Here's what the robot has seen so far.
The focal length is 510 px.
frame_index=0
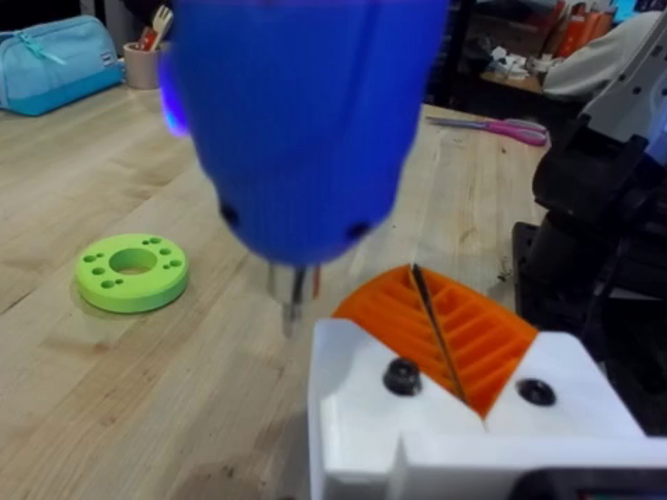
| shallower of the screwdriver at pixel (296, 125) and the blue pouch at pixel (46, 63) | The screwdriver |
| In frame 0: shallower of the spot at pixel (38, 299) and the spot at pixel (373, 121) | The spot at pixel (373, 121) |
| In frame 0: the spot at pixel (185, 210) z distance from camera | 54 cm |
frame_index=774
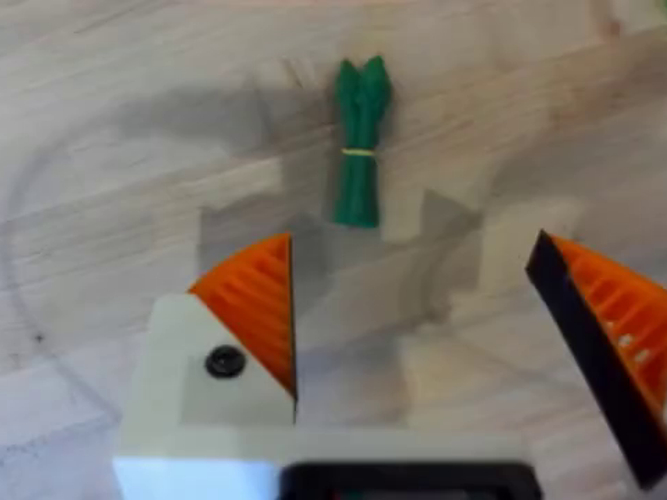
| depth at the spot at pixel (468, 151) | 36 cm |
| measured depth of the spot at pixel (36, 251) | 31 cm |
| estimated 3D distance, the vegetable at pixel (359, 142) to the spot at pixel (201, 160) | 10 cm |
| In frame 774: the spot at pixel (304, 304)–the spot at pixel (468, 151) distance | 15 cm |
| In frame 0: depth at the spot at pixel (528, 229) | 60 cm |
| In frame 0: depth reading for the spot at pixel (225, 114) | 9 cm |
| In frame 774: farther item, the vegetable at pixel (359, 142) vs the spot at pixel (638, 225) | The spot at pixel (638, 225) |
